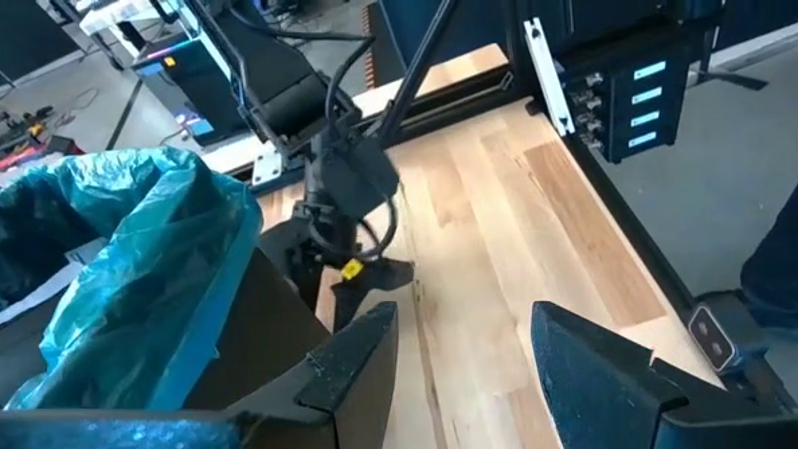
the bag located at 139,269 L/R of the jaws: Left.
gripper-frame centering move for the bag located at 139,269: 138 mm left, 21 mm down.
